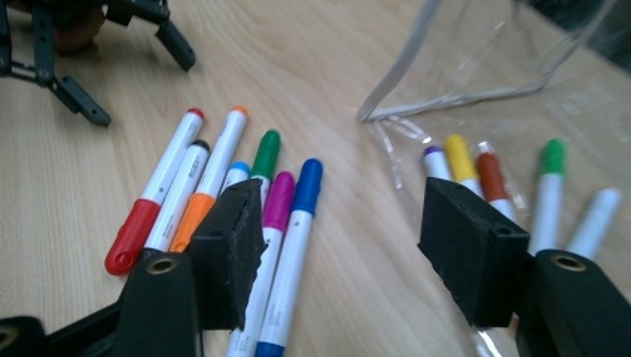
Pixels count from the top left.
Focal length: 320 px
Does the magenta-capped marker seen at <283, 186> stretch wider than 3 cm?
no
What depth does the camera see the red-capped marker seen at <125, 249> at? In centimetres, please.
18.9
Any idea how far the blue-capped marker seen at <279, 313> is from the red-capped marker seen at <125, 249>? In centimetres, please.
9.8
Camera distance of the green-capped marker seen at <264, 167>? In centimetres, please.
23.0
